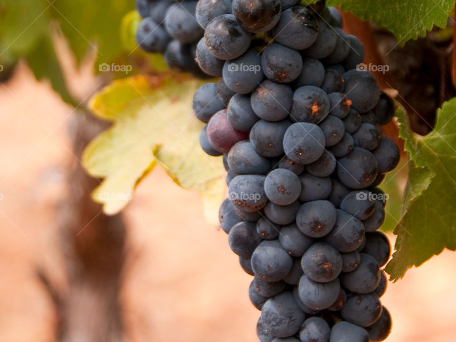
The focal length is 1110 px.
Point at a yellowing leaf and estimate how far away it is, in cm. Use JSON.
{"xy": [150, 141], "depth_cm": 44.9}
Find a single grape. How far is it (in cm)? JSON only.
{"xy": [256, 8], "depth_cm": 33.7}
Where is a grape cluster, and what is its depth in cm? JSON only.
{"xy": [299, 174], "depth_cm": 34.7}
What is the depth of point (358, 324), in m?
0.348
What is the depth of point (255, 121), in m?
0.350
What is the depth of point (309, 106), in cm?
34.1
